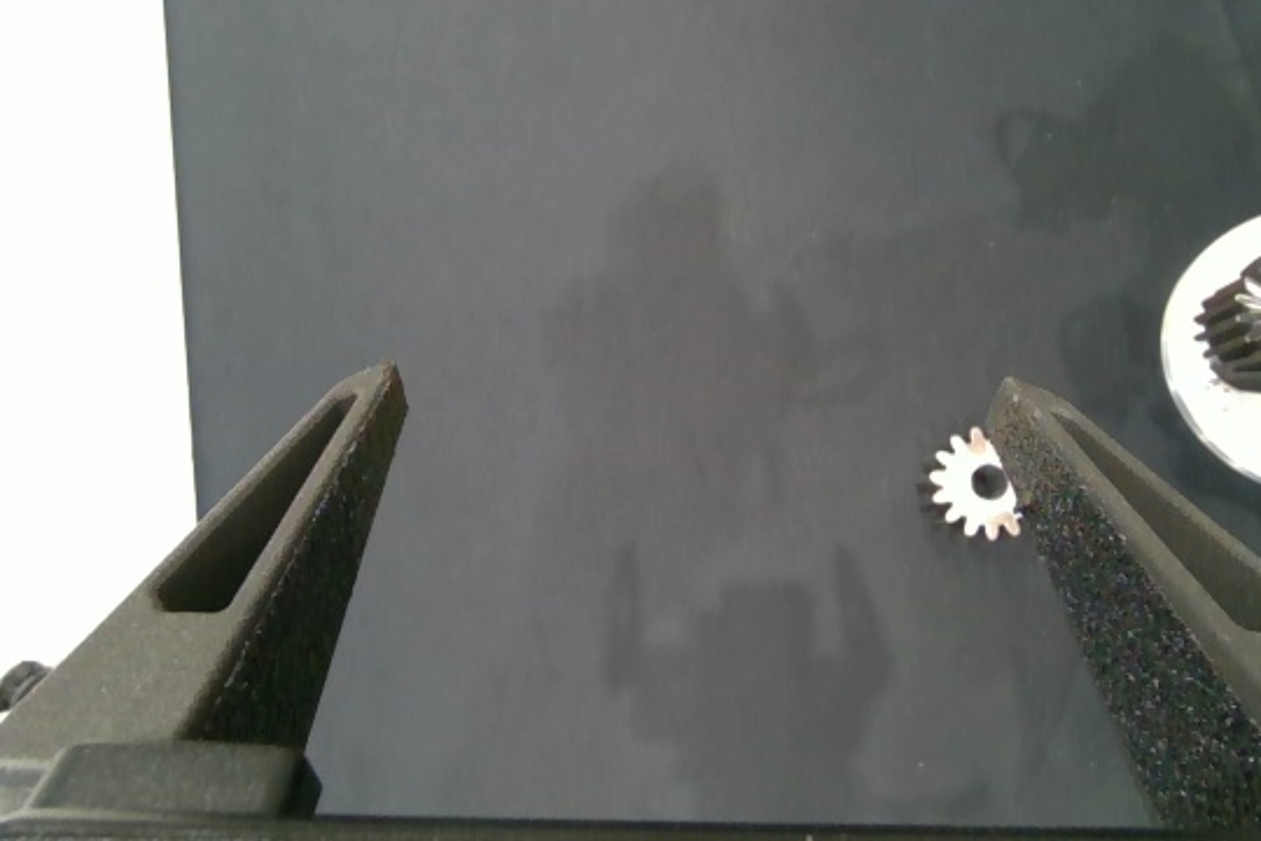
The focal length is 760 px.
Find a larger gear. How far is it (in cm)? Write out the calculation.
Location: (974, 491)
Edges: (950, 446), (993, 539)
Size in pixels = sqrt((993 - 950)**2 + (539 - 446)**2) = 102 px
Actual size ~ 4.6 cm
Distance from the camera = focal length * actual size / size in pixels = 760 * 4.6 / 102 = 34.3 cm
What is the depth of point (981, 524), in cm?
34.1
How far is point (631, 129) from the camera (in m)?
0.427
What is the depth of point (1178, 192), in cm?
37.6
